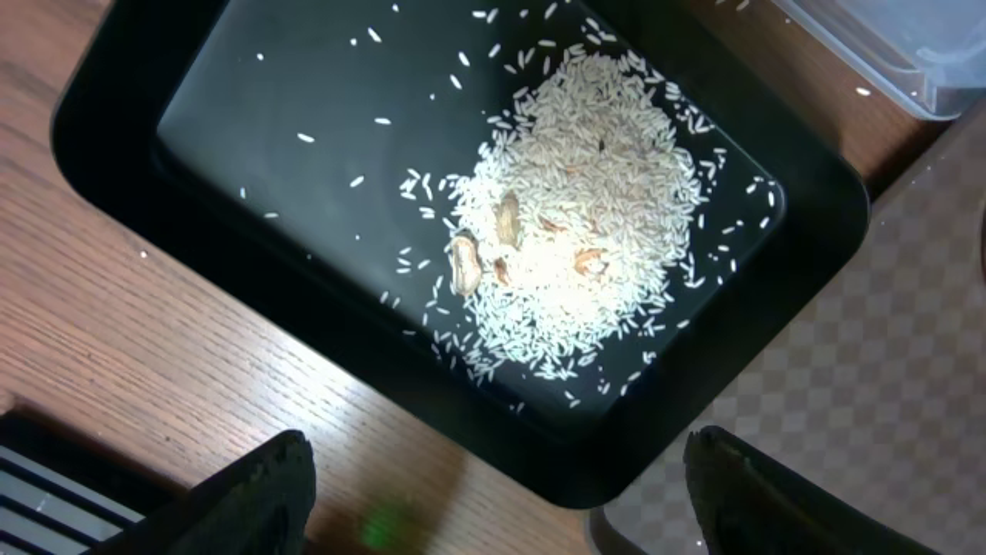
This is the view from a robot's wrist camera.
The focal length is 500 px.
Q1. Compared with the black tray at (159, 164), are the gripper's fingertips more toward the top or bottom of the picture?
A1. bottom

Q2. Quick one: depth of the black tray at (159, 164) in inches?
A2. 8.5

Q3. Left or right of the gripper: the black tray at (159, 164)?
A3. left

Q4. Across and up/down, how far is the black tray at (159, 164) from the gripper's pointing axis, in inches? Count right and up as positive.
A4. [-5.8, 0.9]

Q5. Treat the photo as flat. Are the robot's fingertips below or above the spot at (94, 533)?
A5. above

